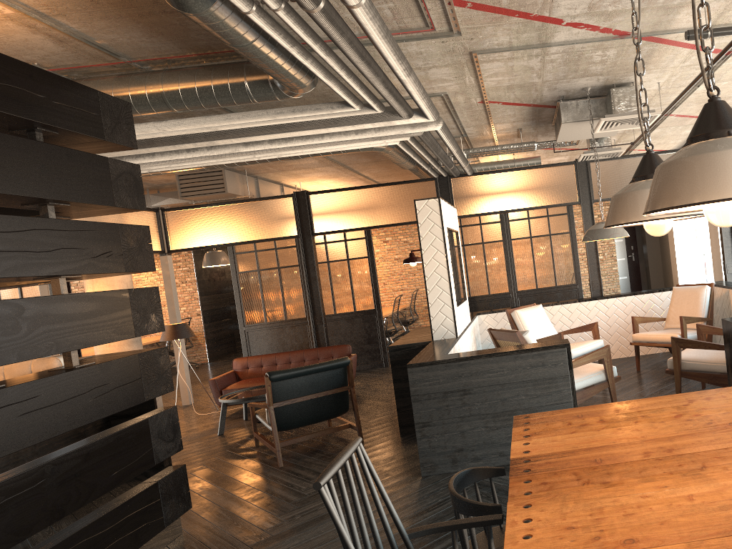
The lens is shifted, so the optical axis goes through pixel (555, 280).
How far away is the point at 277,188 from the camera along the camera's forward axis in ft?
30.2

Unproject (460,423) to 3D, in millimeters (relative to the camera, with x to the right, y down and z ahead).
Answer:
(-674, 1031, 4288)

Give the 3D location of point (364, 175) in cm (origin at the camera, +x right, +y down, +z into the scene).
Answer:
(-309, -171, 968)

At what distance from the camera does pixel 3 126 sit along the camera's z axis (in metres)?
2.97

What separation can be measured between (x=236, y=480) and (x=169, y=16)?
11.1 feet

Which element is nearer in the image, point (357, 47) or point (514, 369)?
point (357, 47)

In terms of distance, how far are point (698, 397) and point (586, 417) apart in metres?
0.51

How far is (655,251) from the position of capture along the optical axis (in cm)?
1496

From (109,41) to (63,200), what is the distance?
1197 millimetres

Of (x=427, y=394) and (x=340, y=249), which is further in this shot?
(x=340, y=249)

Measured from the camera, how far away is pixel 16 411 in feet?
8.69

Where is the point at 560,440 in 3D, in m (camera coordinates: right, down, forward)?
(0.03, 0.60, 2.24)

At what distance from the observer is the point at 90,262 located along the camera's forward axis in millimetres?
3214

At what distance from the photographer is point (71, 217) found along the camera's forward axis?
367 cm

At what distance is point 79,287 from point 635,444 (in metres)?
15.0

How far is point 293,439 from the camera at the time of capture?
17.1 feet

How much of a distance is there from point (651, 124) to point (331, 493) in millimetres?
5530

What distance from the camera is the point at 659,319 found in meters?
7.16

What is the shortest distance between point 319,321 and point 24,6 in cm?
564

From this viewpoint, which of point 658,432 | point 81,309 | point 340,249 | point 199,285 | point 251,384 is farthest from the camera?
point 199,285

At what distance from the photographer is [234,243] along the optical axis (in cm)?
822

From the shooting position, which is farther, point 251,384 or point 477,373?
point 251,384

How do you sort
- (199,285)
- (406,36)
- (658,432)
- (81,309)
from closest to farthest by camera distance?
(658,432) → (81,309) → (406,36) → (199,285)
